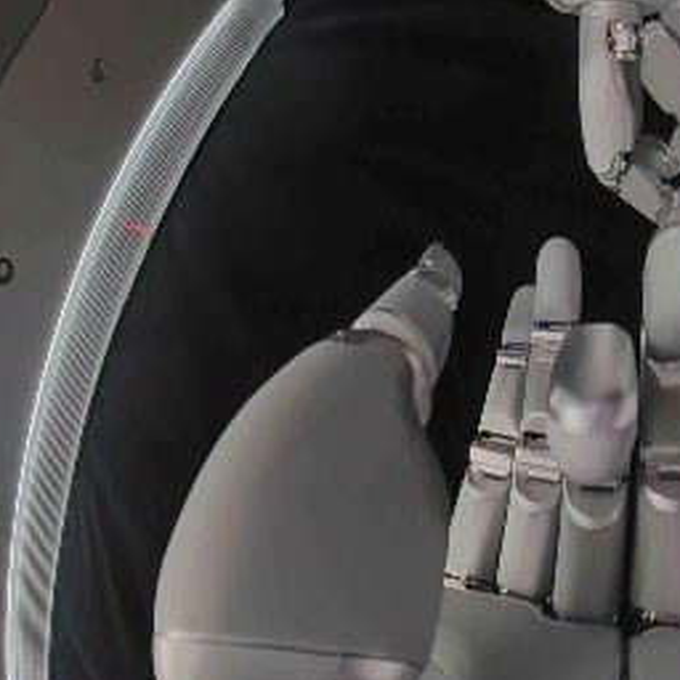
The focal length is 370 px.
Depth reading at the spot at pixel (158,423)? The spot at pixel (158,423) sits about 93.8 cm away.
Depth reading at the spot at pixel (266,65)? The spot at pixel (266,65) sits about 122.7 cm away.
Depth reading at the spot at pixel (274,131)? The spot at pixel (274,131) sits about 105.1 cm away.
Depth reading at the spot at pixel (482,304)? The spot at pixel (482,304) sits about 61.0 cm away.
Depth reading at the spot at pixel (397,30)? The spot at pixel (397,30) sits about 95.2 cm away.
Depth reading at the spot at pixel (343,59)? The spot at pixel (343,59) sits about 101.5 cm away.
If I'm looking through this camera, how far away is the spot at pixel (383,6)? It's about 103.1 cm away.
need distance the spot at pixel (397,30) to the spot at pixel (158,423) Straight line: 112.9 cm.
